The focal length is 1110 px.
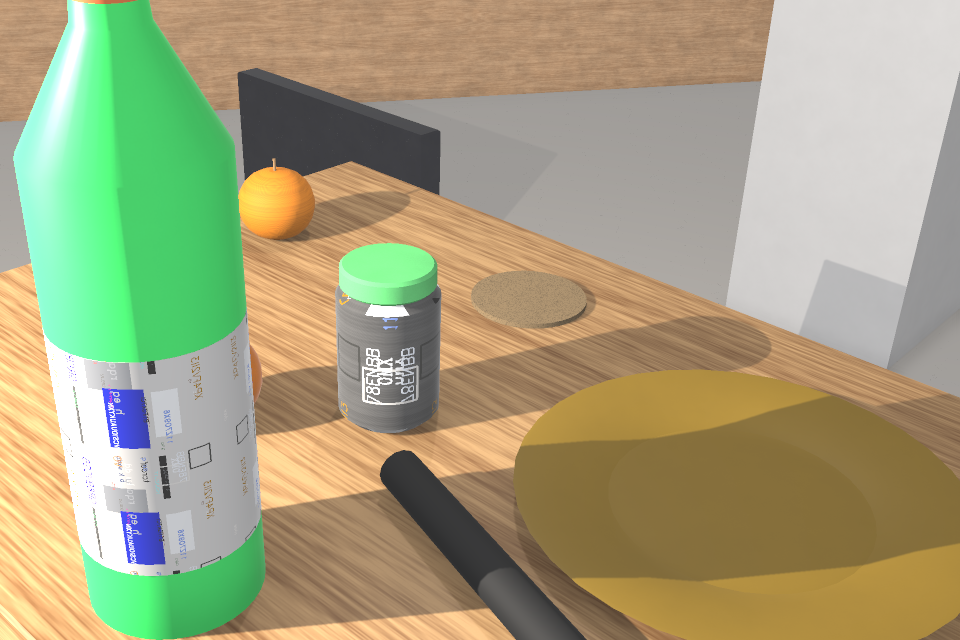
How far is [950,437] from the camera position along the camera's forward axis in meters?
0.713

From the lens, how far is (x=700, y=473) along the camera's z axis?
2.173 ft

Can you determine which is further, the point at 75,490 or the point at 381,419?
the point at 381,419

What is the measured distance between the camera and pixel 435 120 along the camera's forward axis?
3.712m

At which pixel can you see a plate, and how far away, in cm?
(743,509), 63.3 cm

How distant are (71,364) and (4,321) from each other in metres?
0.375

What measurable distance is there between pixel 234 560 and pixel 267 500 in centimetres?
9.7

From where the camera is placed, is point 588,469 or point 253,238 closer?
point 588,469

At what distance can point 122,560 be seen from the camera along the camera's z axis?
51.3 cm

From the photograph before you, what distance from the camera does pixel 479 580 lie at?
0.553m

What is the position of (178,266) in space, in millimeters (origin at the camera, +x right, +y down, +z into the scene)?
(-122, -22, 449)

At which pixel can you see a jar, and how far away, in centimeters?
(388, 337), 65.5 centimeters

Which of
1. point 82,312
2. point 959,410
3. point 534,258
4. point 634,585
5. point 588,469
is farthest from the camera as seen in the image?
point 534,258

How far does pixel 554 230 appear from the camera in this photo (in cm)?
295.0

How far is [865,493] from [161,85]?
1.490ft

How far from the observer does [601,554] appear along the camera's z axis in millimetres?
584

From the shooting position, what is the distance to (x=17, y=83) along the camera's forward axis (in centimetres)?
350.6

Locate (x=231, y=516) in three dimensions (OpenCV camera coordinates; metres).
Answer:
(-0.117, 0.092, 0.523)

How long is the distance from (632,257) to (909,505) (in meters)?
2.207
